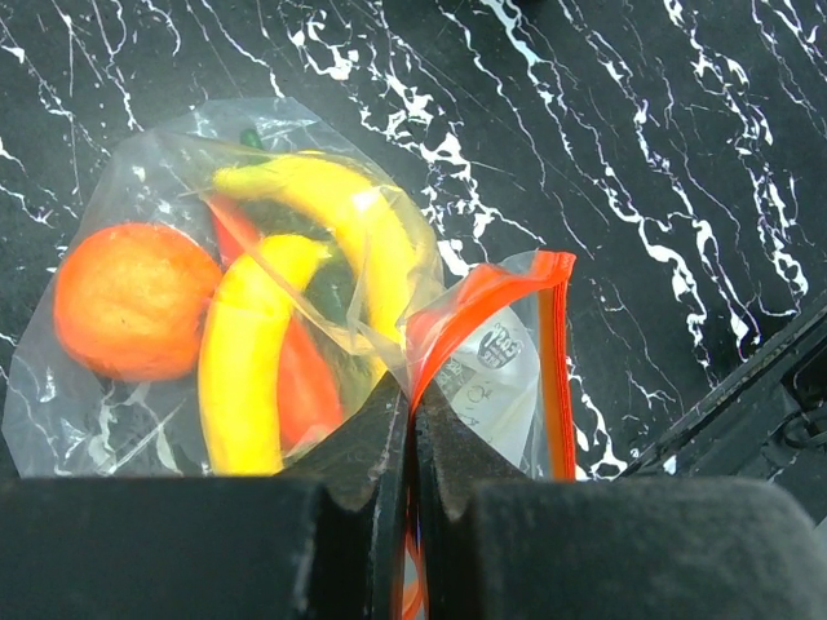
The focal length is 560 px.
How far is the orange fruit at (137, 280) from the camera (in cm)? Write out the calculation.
Real span ≈ 7.1 cm
Endpoints: (109, 376), (154, 225)
Span in the image = sqrt((154 - 109)^2 + (376 - 225)^2) = 158 px
Depth = focal length * real span / span in the image = 560 * 7.1 / 158 = 25.2 cm
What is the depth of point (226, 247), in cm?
28.2
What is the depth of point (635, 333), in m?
0.387
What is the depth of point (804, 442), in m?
0.422
